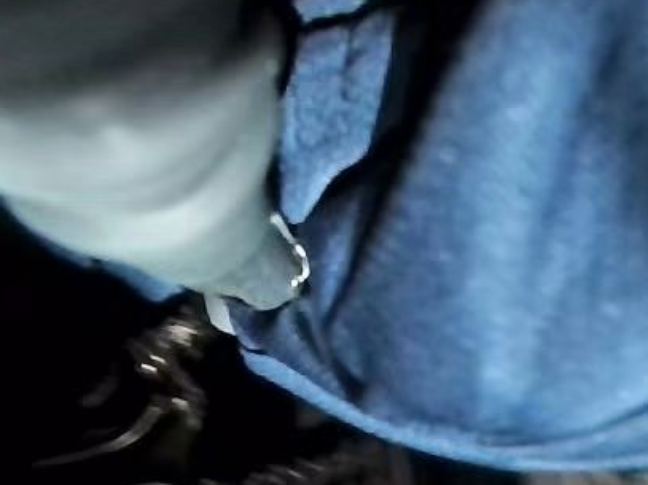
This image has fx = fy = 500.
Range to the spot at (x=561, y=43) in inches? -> 2.9
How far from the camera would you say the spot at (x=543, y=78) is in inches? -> 2.9
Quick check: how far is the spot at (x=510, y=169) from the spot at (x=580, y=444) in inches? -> 1.7
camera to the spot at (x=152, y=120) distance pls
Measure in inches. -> 2.5
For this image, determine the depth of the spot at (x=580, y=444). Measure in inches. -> 3.0
